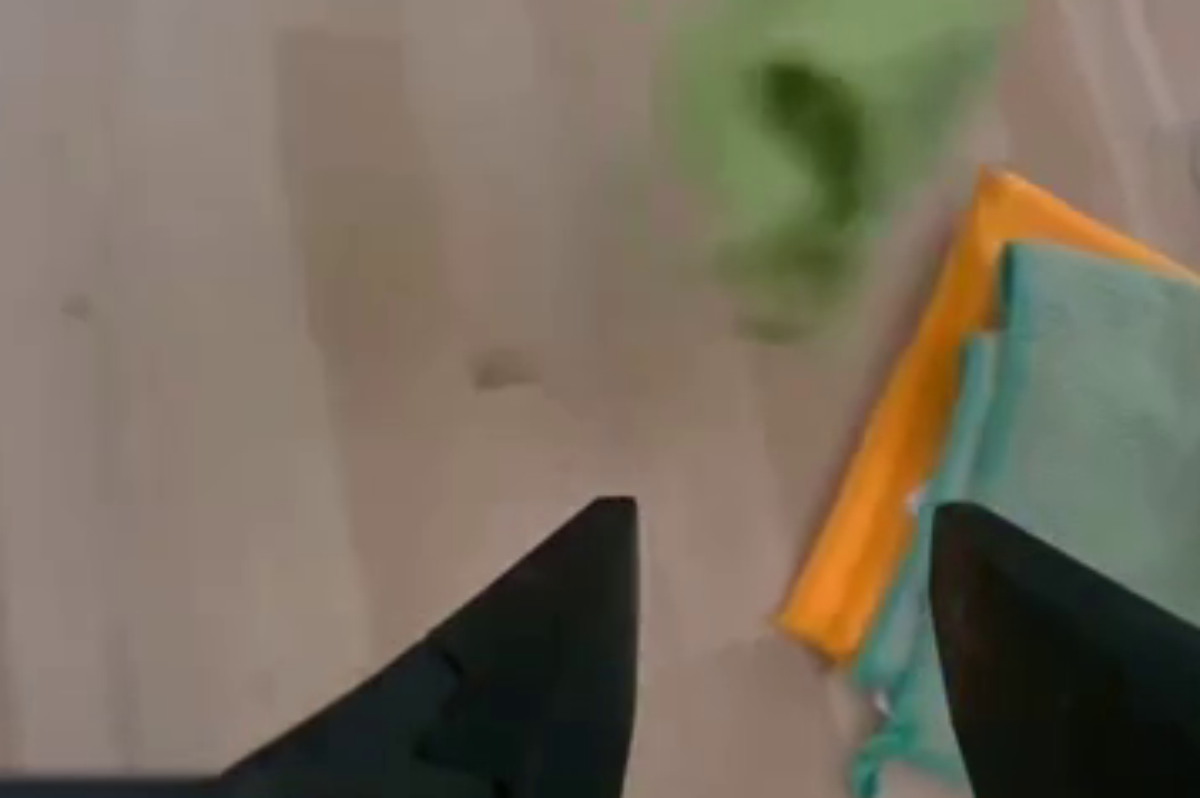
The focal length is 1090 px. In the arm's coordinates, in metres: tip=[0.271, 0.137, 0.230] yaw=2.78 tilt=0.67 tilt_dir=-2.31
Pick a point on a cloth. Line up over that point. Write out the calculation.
Cloth: at (843, 38)
Going straight down, the gripper lands at: (515, 605)
Gap right in the image ~ 0.033 m
Gap up in the image ~ 0.095 m
Image right, in the arm's axes = (cos(yaw), sin(yaw)) = (cos(2.78), sin(2.78)) = (-0.935, 0.354)
Image up, in the arm's axes = (-sin(yaw), cos(yaw)) = (-0.354, -0.935)
Move = gap right * image right + gap up * image up = 0.033 * (-0.935, 0.354) + 0.095 * (-0.354, -0.935) = (-0.064, -0.077) m
Goal = tip + move = (0.271, 0.137) + (-0.064, -0.077) = (0.207, 0.060) m
Distance to move = sqrt((-0.064)**2 + (-0.077)**2) = 0.100 m
Lined up before the move (within 0.02 m)? 0.100 >= 0.02, so no
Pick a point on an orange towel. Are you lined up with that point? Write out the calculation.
Orange towel: at (1013, 212)
Going straight down, the gripper lands at: (515, 605)
Gap right in the image ~ 0.175 m
Gap up in the image ~ 0.143 m
Image right, in the arm's axes = (cos(yaw), sin(yaw)) = (cos(2.78), sin(2.78)) = (-0.935, 0.354)
Image up, in the arm's axes = (-sin(yaw), cos(yaw)) = (-0.354, -0.935)
Move = gap right * image right + gap up * image up = 0.175 * (-0.935, 0.354) + 0.143 * (-0.354, -0.935) = (-0.214, -0.072) m
Goal = tip + move = (0.271, 0.137) + (-0.214, -0.072) = (0.057, 0.065) m
Distance to move = sqrt((-0.214)**2 + (-0.072)**2) = 0.226 m
Lined up (within 0.02 m)? 0.226 >= 0.02, so no
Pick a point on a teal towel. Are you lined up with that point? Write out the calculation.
Teal towel: at (1184, 447)
Going straight down, the gripper lands at: (515, 605)
Gap right in the image ~ 0.220 m
Gap up in the image ~ 0.053 m
Image right, in the arm's axes = (cos(yaw), sin(yaw)) = (cos(2.78), sin(2.78)) = (-0.935, 0.354)
Image up, in the arm's axes = (-sin(yaw), cos(yaw)) = (-0.354, -0.935)
Move = gap right * image right + gap up * image up = 0.220 * (-0.935, 0.354) + 0.053 * (-0.354, -0.935) = (-0.224, 0.028) m
Goal = tip + move = (0.271, 0.137) + (-0.224, 0.028) = (0.047, 0.165) m
Distance to move = sqrt((-0.224)**2 + 0.028**2) = 0.226 m
Lined up (within 0.02 m)? 0.226 >= 0.02, so no
